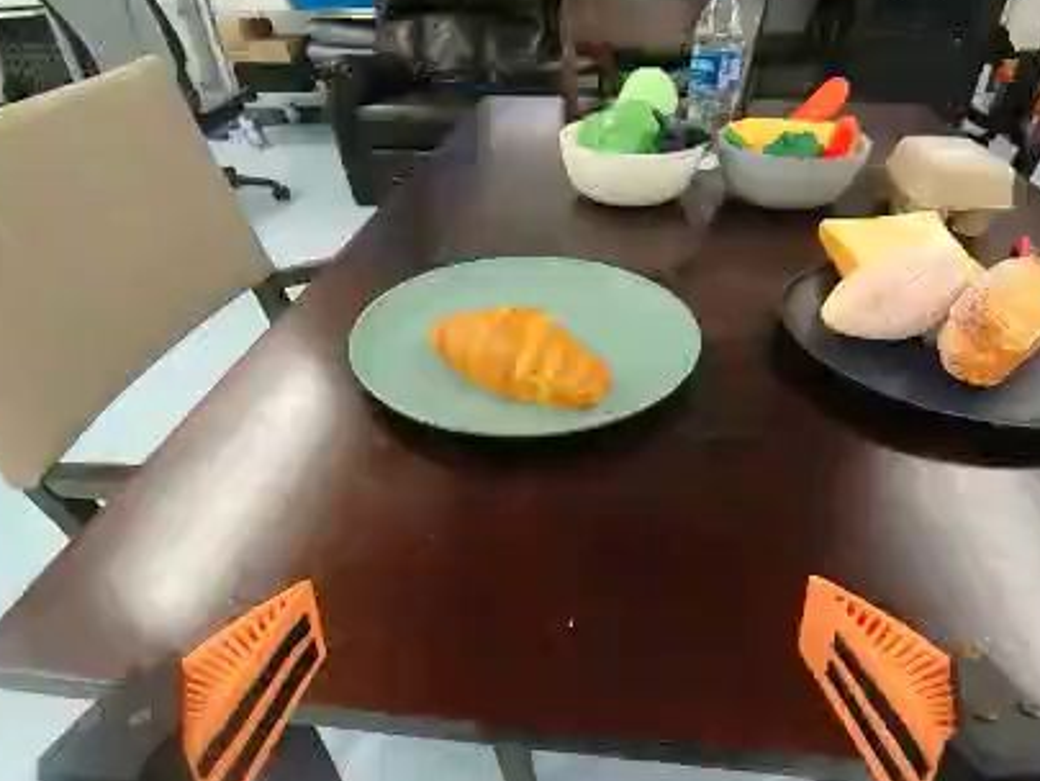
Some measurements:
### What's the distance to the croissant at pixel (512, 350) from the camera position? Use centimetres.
40 cm

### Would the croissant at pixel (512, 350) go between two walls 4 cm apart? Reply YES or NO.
NO

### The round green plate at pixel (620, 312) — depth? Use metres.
0.50 m

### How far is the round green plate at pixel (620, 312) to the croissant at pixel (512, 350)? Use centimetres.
13 cm

